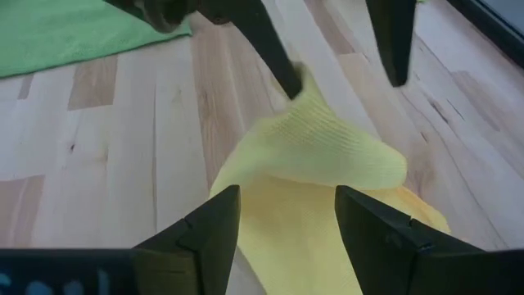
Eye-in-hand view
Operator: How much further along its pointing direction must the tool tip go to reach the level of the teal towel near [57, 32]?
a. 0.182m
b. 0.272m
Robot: b. 0.272m
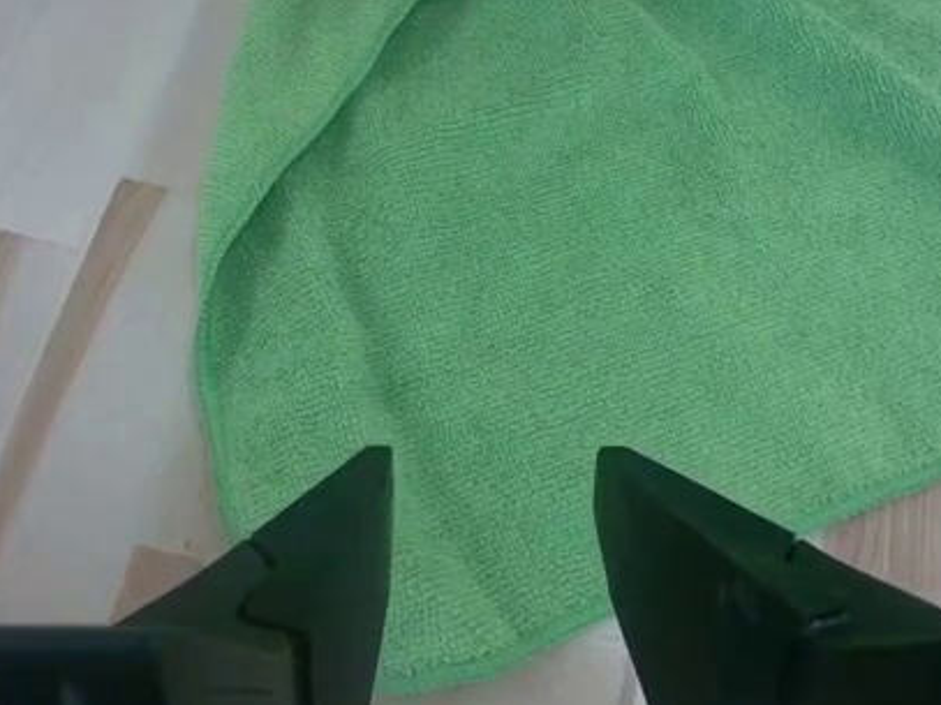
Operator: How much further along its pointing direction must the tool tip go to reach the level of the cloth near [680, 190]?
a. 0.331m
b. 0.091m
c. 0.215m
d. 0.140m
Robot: d. 0.140m
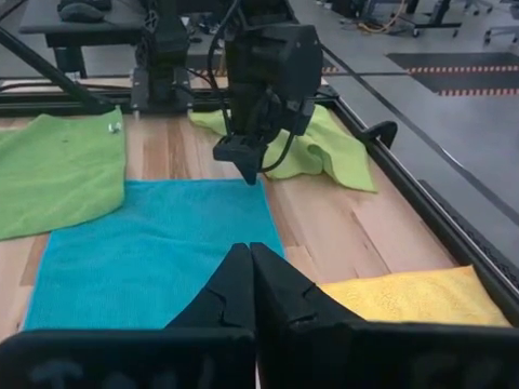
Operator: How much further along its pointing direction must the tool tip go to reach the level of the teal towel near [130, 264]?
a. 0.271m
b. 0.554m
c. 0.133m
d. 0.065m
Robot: a. 0.271m
